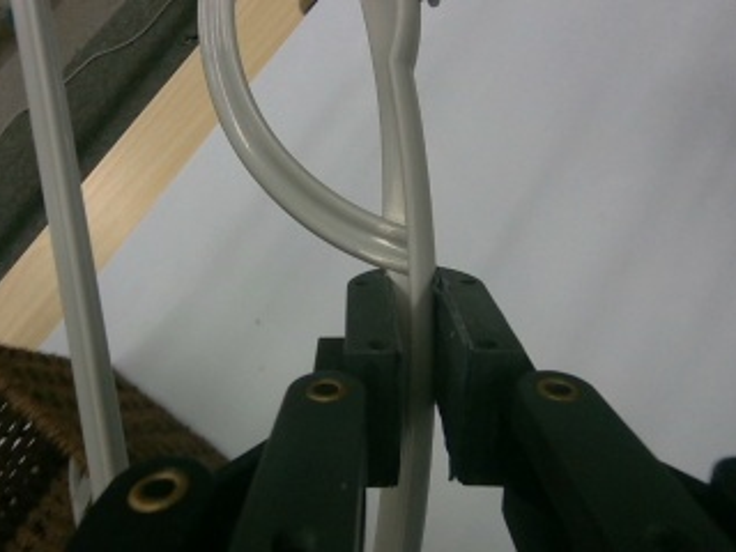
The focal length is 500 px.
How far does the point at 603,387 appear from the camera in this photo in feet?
1.01

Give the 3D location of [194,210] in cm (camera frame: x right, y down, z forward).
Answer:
(-14.0, -5.3, 40.1)

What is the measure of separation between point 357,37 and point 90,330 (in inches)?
15.77

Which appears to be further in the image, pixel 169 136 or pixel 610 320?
pixel 169 136

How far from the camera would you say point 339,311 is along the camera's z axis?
35.3 centimetres

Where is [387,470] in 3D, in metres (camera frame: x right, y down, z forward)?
(0.003, 0.031, 0.079)

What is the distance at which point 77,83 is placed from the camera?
56.70 inches

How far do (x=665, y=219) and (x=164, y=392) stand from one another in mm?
368

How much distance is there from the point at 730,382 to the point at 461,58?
302 mm

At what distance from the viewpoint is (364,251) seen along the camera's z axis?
3.60 inches

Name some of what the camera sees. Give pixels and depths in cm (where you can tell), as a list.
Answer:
- curved hook (263, 173): 9.2 cm
- hanger (410, 231)

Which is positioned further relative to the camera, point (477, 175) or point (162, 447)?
point (477, 175)

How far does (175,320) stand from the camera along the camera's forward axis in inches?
14.62

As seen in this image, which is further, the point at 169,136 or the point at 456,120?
the point at 169,136

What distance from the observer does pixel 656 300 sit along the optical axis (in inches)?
12.56

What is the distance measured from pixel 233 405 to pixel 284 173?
0.28 m

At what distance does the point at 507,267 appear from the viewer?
1.125 ft

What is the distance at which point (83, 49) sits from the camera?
1482 millimetres
